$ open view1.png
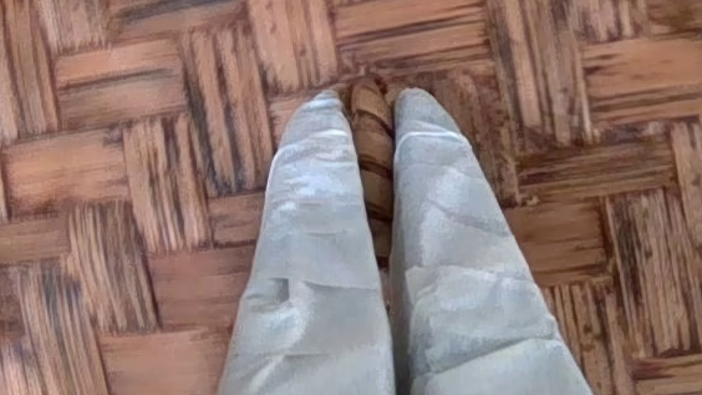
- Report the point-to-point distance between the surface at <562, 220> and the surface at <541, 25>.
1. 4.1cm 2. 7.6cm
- 1
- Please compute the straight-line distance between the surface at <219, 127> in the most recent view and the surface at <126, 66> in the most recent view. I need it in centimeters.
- 2.7cm
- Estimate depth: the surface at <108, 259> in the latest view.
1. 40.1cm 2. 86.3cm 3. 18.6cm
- 3
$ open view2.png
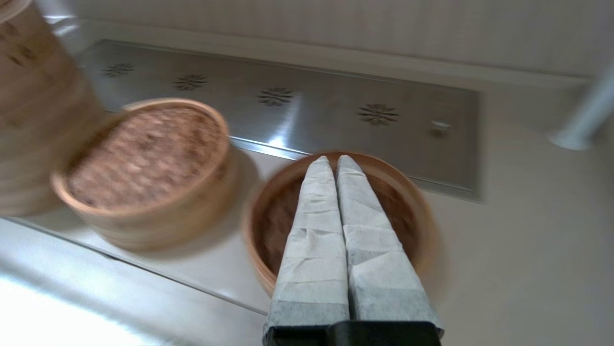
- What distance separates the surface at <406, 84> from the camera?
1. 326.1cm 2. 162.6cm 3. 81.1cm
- 3
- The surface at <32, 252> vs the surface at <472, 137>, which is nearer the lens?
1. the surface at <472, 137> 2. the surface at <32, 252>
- 2
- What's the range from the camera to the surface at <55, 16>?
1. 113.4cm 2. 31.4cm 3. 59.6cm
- 1
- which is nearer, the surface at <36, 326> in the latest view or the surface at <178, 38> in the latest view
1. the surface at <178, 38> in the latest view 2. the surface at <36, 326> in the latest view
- 2
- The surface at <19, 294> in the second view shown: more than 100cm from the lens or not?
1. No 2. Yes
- 1
